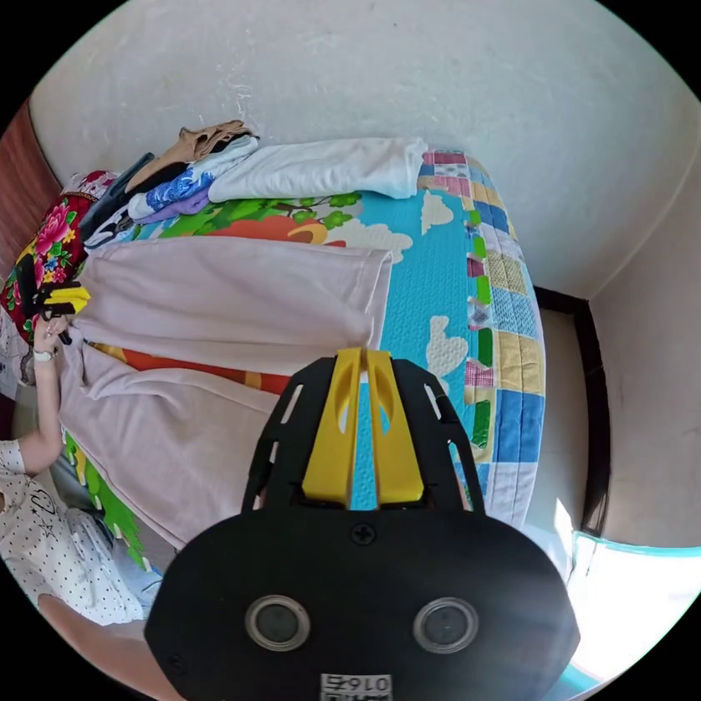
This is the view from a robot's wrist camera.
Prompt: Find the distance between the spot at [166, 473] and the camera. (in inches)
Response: 9.2 inches

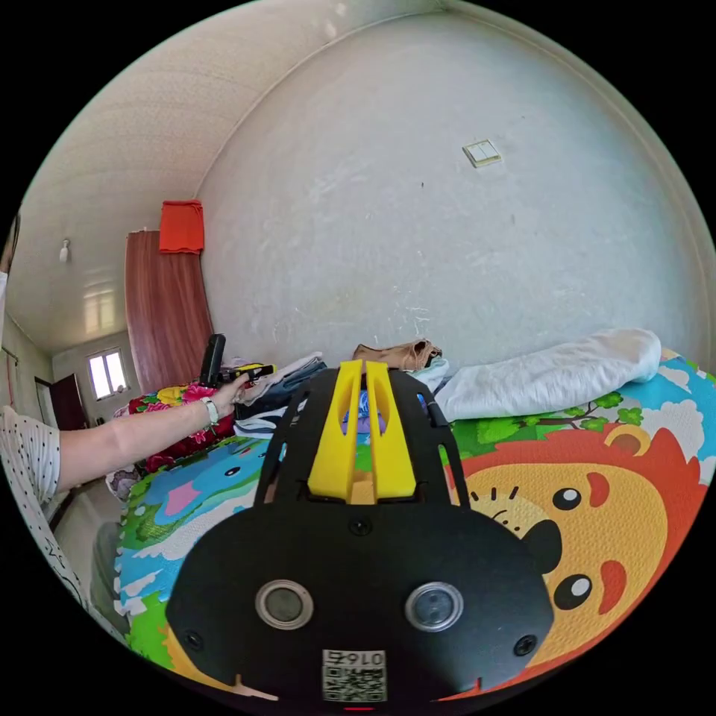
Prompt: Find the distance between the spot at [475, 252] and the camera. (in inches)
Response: 24.5 inches

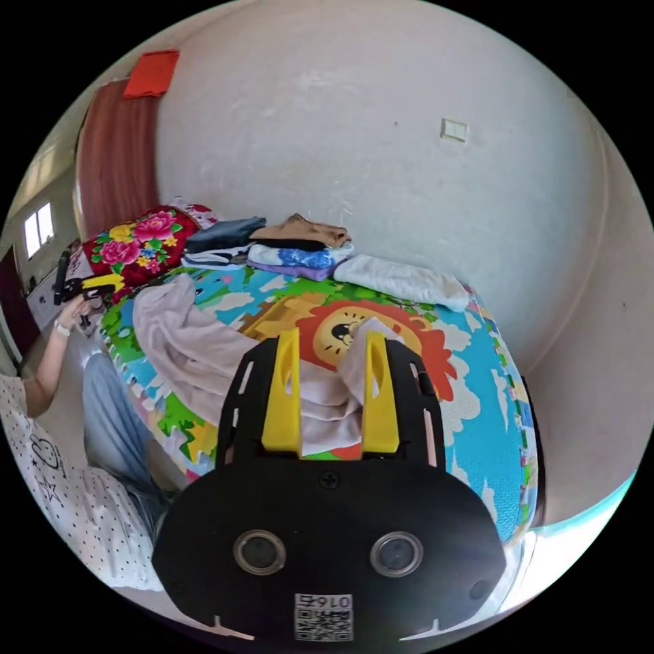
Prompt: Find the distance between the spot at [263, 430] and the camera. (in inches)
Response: 2.5 inches

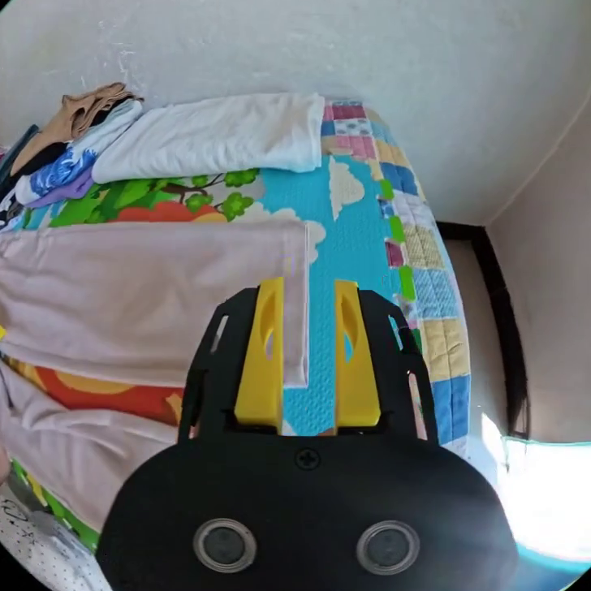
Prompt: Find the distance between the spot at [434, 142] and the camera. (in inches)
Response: 25.5 inches

